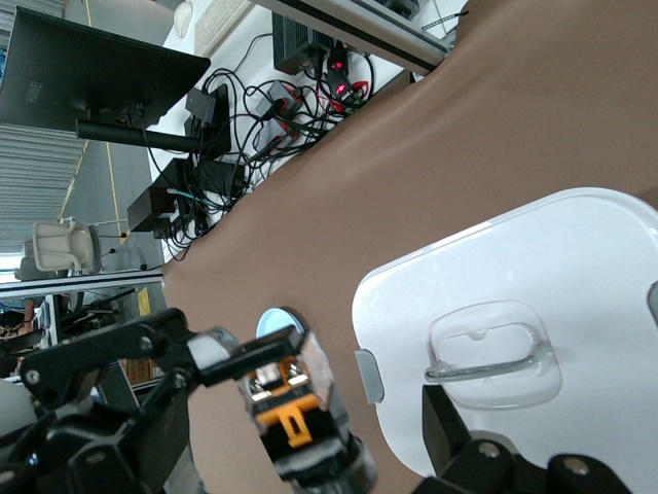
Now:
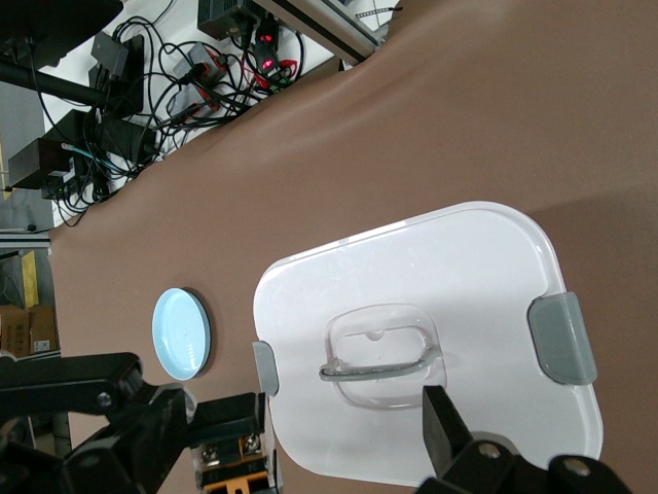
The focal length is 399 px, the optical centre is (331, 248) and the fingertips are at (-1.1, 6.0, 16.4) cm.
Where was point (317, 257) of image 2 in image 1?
[410, 263]
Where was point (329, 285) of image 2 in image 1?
[425, 289]
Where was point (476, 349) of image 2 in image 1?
[591, 341]
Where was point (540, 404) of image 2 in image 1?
out of view
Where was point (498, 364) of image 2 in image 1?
[618, 356]
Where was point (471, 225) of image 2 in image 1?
[570, 214]
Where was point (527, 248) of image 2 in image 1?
[639, 231]
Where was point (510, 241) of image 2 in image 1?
[617, 225]
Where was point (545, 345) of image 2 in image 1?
out of view
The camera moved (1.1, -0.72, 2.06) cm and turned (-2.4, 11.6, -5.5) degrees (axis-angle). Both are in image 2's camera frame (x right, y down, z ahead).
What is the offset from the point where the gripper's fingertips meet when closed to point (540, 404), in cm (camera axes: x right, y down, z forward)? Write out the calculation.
Match in image 1: out of view, so can't triangulate
Depth ≈ 29.8 cm
Right of the camera ≈ 15.8 cm
Down from the camera ≈ 11.8 cm
From the fingertips = (right, down, depth) - fingertips = (15.8, 11.8, 29.8) - (-1.1, 6.0, 16.4) = (16.9, 5.8, 13.4) cm
If I closed now, would that point be between the fingertips? no
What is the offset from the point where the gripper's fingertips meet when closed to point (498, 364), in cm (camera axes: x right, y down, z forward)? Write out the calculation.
Match in image 1: (618, 356)
Lens distortion: small
Corrected for the turn = (618, 356) rotated by (2.4, -11.6, 5.5) degrees = (499, 348)
Shift in y = 348 - 364 = -16 px
Pixels from centre = 348 - 248 = 100 px
Depth = (focal length × move down - pixels from centre × move ahead) / shift = (399 × (-0.72) - 100 × 2.06) / (-16) = (-287.28 - 206) / (-16) = -493.28 / (-16) = 30.8 cm
Right of the camera = (x - centre x) × depth / focal length = (498 - 331) × 30.8 / 399 = 12.9 cm
Down from the camera = (y - centre y) × depth / focal length = (364 - 248) × 30.8 / 399 = 9.0 cm
From the fingertips = (right, down, depth) - fingertips = (12.9, 9.0, 30.8) - (-1.1, 6.0, 16.4) = (14.0, 3.0, 14.4) cm
If I closed now, would that point be between the fingertips? no
